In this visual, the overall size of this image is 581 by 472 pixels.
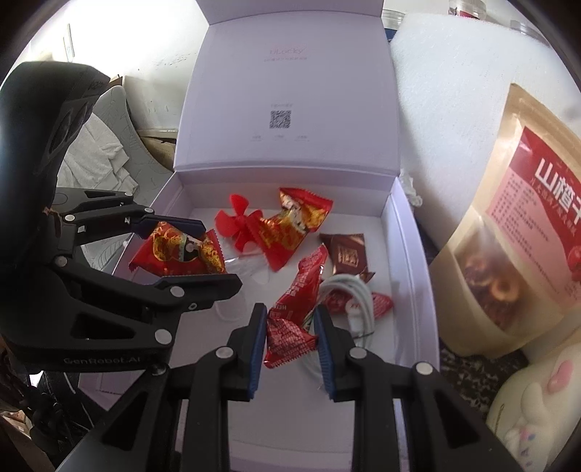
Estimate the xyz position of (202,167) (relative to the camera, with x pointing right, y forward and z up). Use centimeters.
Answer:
(-8.5, 19.7, 8.2)

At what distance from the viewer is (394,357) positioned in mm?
140

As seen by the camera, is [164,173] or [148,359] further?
[164,173]

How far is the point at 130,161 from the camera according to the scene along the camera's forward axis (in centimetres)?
61.0

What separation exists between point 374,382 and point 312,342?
44mm

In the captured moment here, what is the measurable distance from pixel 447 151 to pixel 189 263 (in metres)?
0.22

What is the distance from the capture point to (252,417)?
124 mm

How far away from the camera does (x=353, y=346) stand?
87 millimetres

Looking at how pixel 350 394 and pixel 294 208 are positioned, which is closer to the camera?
pixel 350 394

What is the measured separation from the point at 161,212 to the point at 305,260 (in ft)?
0.50

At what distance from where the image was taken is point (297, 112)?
175 millimetres

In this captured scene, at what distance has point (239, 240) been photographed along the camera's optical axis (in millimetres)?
192

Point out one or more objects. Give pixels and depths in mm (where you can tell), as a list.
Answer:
- brown chocolate packet [345,254]: 185 mm
- lilac gift box [410,254]: 145 mm
- red plastic fan [236,218]: 192 mm
- white cartoon kettle bottle [537,399]
- white charging cable [356,300]
- red-and-gold triangular snack packet [174,251]: 123 mm

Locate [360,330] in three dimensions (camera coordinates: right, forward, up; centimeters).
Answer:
(4.7, 13.5, -5.2)

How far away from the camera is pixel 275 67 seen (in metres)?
0.17

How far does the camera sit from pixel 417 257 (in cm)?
13.5

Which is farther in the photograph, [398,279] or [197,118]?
[197,118]

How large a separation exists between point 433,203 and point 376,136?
0.09 m
